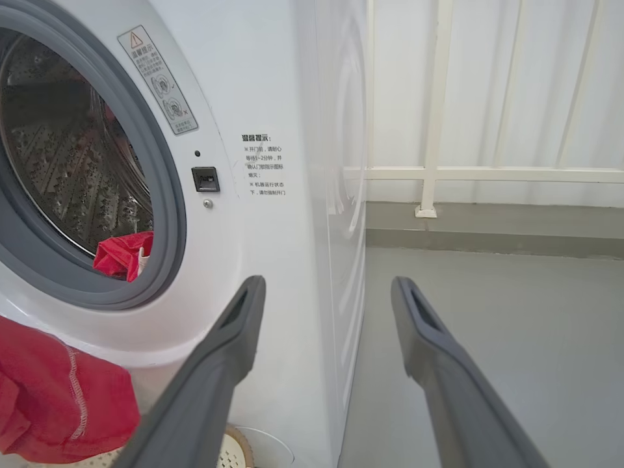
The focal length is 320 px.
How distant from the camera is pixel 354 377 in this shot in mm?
596

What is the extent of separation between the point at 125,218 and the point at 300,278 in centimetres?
50.5

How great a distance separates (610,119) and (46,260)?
1321 millimetres

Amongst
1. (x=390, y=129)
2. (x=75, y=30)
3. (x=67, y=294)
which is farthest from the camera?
(x=390, y=129)

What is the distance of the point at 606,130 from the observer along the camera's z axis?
86.6 cm

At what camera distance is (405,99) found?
93.5 centimetres

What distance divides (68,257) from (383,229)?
814 mm

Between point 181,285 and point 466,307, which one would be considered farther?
point 466,307

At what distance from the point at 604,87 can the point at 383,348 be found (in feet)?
3.044

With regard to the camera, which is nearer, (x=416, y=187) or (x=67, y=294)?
(x=67, y=294)

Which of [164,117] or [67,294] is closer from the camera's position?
[164,117]

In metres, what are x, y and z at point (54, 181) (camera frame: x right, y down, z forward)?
(-0.426, -0.086, 0.514)

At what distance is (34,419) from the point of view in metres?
0.247

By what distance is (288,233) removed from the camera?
250 mm

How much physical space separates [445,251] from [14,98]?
1021mm

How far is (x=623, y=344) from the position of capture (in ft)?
1.987

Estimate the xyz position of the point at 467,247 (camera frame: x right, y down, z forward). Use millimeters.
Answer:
(478, 41, 970)

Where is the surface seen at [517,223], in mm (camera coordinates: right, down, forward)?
(636, -31, 969)

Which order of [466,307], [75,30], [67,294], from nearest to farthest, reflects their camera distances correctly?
[75,30]
[67,294]
[466,307]

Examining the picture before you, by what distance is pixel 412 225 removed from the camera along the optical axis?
1.015 metres

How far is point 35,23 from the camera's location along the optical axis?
232mm

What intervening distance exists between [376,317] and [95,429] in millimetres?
573

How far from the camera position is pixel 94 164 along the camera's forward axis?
1.988 ft
